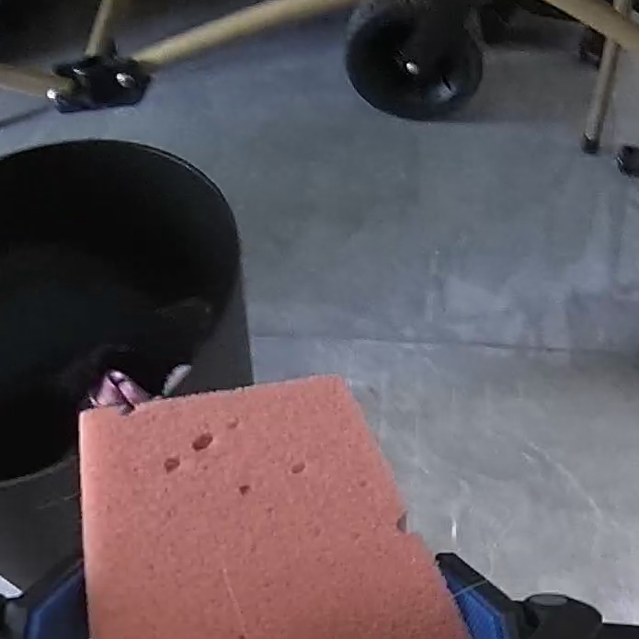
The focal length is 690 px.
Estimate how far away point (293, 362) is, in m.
0.592
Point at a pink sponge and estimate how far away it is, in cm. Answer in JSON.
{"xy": [256, 559], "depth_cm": 12.1}
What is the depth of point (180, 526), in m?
0.127
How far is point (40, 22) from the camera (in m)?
1.038
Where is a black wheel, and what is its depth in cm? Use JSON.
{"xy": [413, 53], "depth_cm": 68.9}
